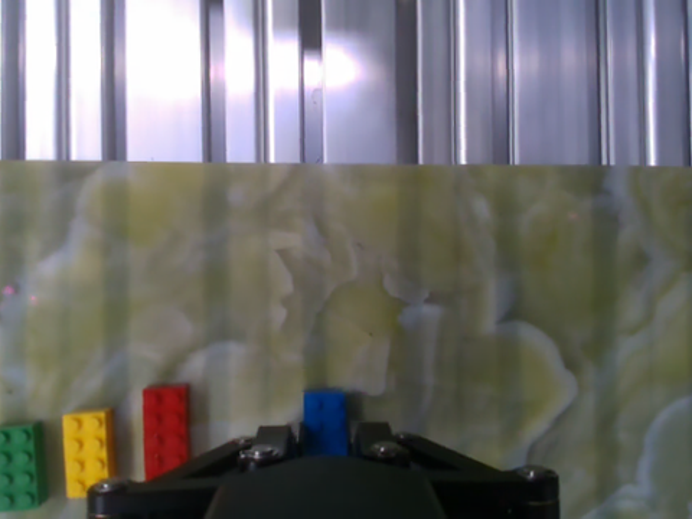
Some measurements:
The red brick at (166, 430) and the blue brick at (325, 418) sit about 6.5 centimeters from each other.
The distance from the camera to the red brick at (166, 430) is 25.3 centimeters.
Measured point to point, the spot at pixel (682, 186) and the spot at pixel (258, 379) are 19.3 centimeters apart.
